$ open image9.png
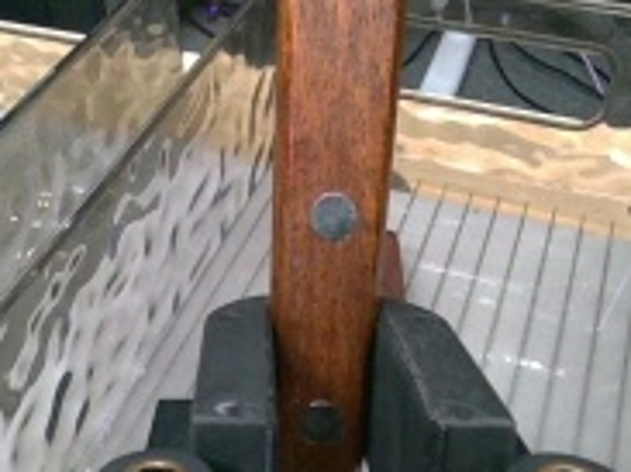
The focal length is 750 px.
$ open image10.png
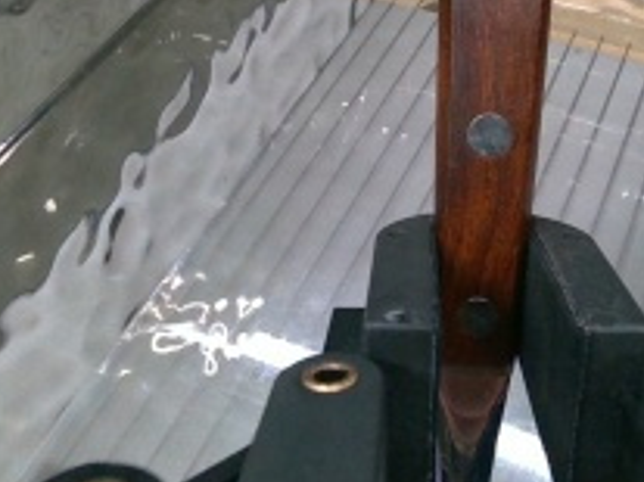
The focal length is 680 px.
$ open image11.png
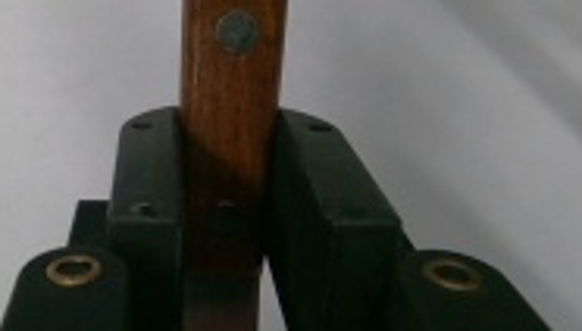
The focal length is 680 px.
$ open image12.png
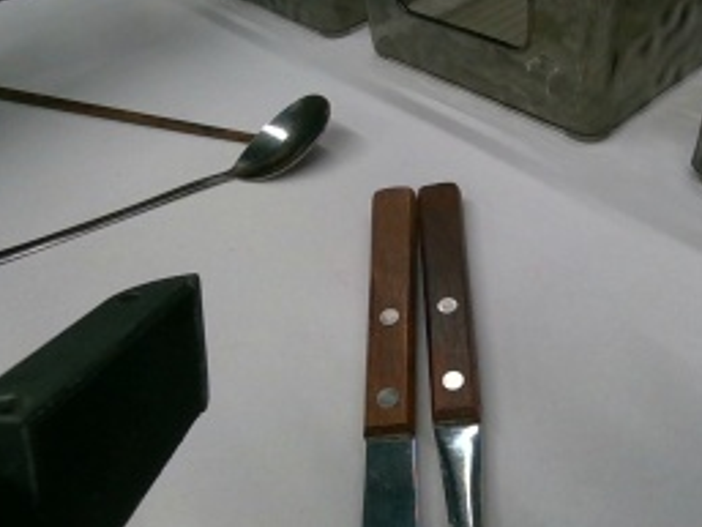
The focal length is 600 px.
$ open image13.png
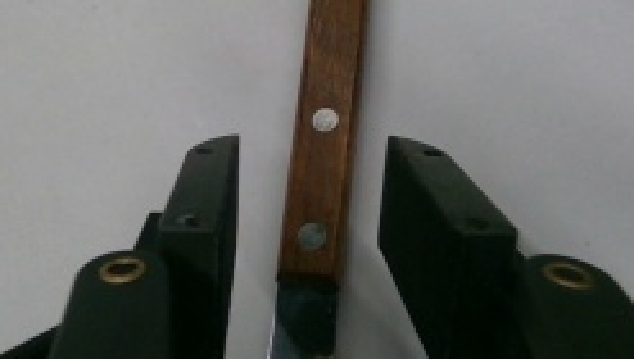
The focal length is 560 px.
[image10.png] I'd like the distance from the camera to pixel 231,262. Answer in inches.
8.1 inches
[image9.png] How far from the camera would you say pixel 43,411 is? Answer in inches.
7.1 inches
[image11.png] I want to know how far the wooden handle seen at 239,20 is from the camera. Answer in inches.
3.3 inches
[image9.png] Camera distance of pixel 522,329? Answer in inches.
9.7 inches
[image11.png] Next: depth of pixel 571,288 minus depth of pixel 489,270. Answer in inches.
3.1 inches
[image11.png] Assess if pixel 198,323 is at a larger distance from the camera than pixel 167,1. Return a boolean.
False
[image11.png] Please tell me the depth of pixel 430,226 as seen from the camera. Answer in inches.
6.0 inches
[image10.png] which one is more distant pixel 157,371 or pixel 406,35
Pixel 406,35
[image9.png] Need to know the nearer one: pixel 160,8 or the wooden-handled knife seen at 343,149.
The wooden-handled knife seen at 343,149
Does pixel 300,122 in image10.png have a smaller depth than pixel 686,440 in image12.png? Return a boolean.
False
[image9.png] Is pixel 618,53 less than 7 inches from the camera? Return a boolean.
False
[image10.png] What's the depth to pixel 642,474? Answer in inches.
2.7 inches
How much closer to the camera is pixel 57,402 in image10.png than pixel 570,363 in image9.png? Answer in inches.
2.1 inches
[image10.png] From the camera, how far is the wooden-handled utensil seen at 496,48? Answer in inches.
3.1 inches
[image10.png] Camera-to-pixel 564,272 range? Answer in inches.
3.1 inches
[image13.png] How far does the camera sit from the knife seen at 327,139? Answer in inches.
4.9 inches
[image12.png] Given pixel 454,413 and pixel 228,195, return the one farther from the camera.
Pixel 228,195
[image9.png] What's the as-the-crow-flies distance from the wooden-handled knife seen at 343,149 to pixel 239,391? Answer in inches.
1.1 inches
